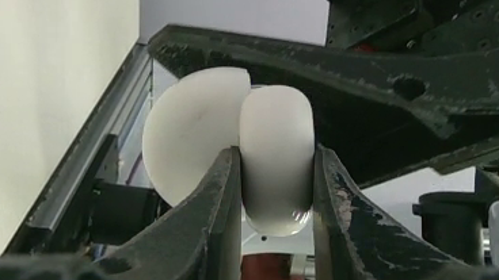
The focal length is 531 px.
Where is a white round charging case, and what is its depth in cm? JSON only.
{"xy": [251, 121], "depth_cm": 13.6}
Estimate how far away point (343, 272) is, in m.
0.067
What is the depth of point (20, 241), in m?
0.408
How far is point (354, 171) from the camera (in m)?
0.176
